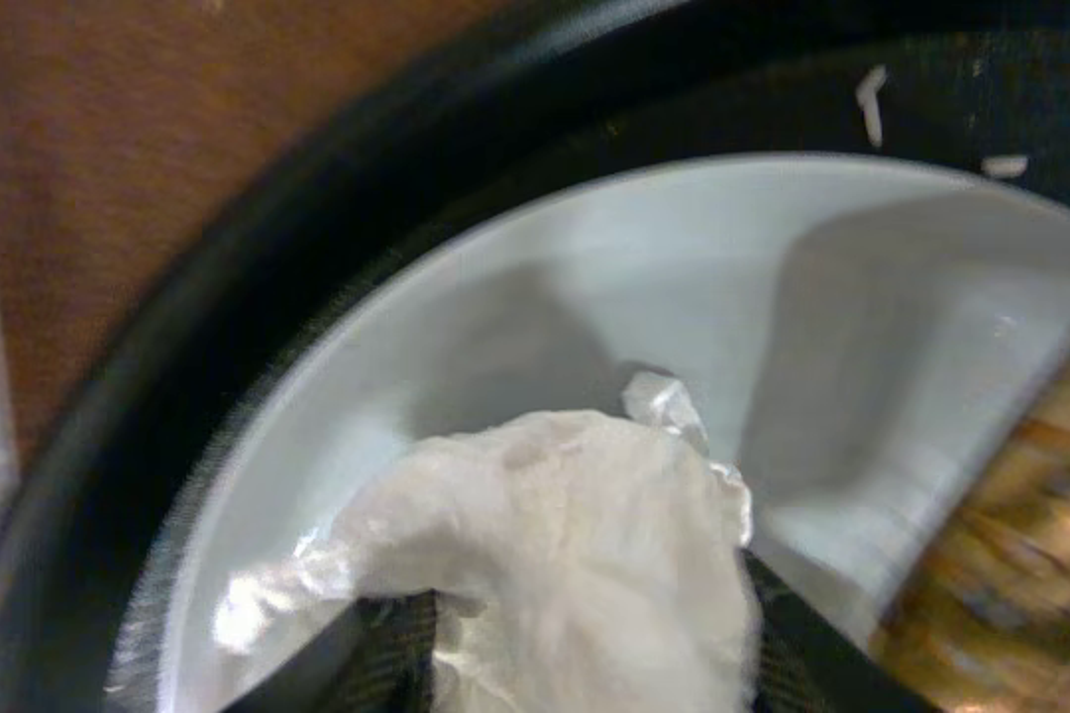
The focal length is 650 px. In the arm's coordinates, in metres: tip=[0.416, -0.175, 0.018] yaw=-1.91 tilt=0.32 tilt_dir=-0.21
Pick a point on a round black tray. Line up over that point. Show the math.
Round black tray: pixel (597, 88)
Where the gripper would land: (577, 585)
Gap right in the picture ≈ 0.001 m
Gap up in the picture ≈ 0.073 m
Picture right, in the arm's axes = (cos(yaw), sin(yaw)) = (cos(-1.91), sin(-1.91)) = (-0.333, -0.943)
Picture up, in the arm's axes = (-sin(yaw), cos(yaw)) = (0.943, -0.333)
Move = gap right × picture right + gap up × picture up = 0.001 × (-0.333, -0.943) + 0.073 × (0.943, -0.333) = (0.069, -0.025) m
Target = tip + move = (0.416, -0.175) + (0.069, -0.025) = (0.485, -0.200) m
Length of the move = √(0.069² + (-0.025)²) = 0.073 m
Lined up before the move (within 0.02 m)? 0.073 ≥ 0.02, so no
